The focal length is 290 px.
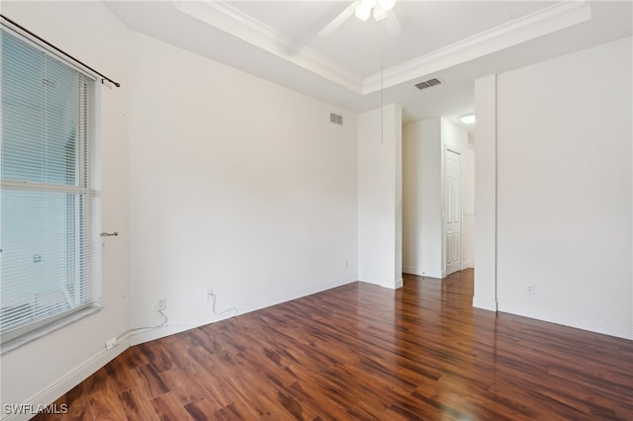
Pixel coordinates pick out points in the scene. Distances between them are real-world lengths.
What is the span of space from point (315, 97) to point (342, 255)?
258 cm

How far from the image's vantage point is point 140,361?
241 cm

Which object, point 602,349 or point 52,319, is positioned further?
point 602,349

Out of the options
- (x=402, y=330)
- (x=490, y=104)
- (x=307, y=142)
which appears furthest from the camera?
(x=307, y=142)

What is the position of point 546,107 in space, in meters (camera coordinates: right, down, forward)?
(2.61, -1.17, 3.23)

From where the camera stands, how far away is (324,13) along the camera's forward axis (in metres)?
2.70

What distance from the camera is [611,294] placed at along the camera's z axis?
2883 mm

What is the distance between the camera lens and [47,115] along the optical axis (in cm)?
196

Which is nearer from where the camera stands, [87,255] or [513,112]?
[87,255]

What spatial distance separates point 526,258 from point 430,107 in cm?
271

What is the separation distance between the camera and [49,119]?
6.47ft

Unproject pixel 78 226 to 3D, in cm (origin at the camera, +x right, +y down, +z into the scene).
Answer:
(-184, 13, 221)

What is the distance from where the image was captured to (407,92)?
163 inches

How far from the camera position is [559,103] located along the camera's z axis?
10.4 ft

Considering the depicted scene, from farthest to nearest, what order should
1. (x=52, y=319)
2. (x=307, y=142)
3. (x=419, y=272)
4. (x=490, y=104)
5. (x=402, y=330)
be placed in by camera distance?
(x=419, y=272) > (x=307, y=142) > (x=490, y=104) > (x=402, y=330) > (x=52, y=319)

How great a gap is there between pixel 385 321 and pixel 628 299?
2.36 m

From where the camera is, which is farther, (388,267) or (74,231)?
(388,267)

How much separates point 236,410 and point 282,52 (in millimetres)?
3306

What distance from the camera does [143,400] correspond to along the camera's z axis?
1915 millimetres

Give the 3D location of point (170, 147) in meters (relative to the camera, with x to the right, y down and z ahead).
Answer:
(-1.48, -0.64, 2.90)

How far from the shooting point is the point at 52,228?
79.0 inches

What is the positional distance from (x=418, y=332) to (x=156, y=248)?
2781 millimetres

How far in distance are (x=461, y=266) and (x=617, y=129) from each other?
3.68 m
